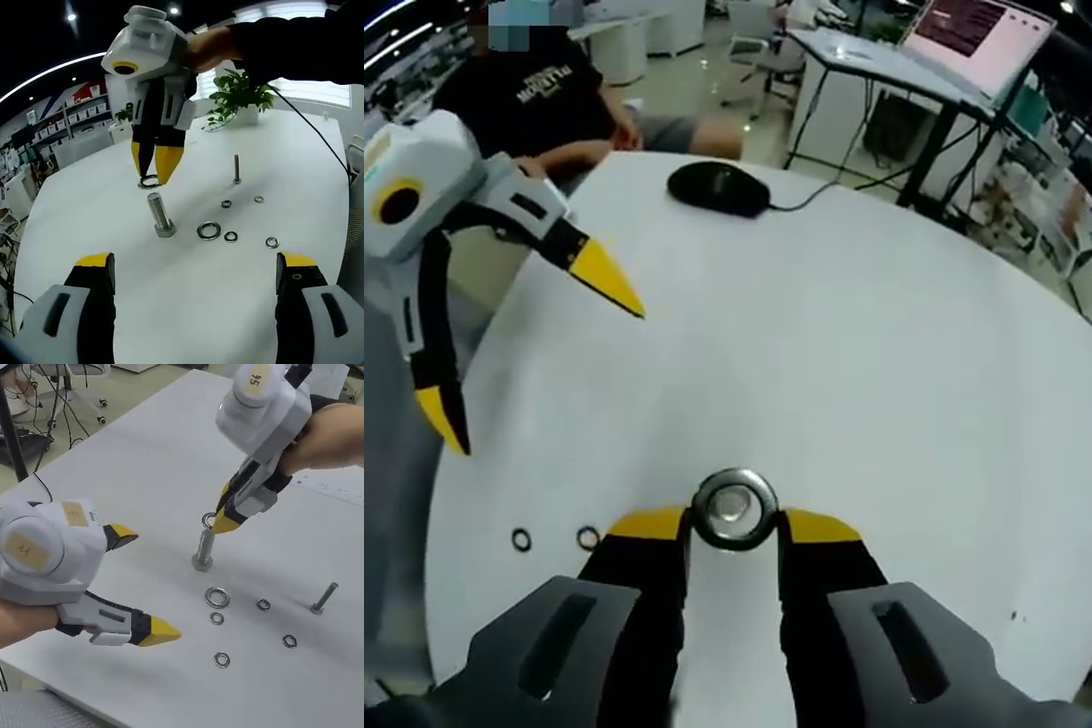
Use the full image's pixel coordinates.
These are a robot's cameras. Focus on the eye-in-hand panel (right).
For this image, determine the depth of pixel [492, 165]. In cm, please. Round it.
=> about 11cm
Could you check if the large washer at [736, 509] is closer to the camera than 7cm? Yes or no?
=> no
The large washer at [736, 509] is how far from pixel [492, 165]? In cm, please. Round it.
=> about 21cm
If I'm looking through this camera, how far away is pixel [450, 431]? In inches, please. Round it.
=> about 5in
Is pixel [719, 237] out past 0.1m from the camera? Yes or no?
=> yes
